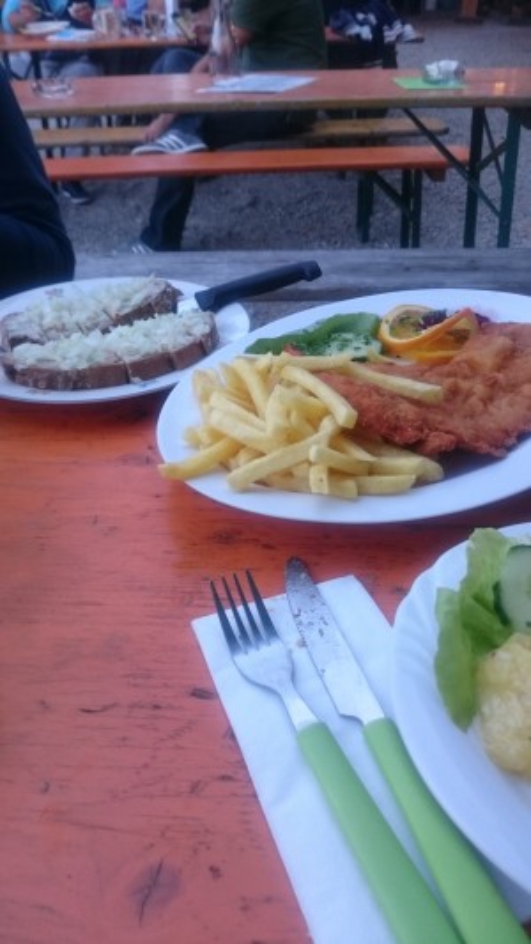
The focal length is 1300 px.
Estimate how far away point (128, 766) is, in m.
0.618
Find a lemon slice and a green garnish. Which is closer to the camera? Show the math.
Lemon slice: at (422, 335), depth ≈ 88.2 cm
Green garnish: at (471, 624), depth ≈ 61.4 cm
Depths: 61.4 < 88.2
Answer: green garnish
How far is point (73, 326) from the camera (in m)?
0.963
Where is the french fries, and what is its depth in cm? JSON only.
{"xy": [294, 433], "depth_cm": 74.7}
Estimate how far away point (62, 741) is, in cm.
63.0
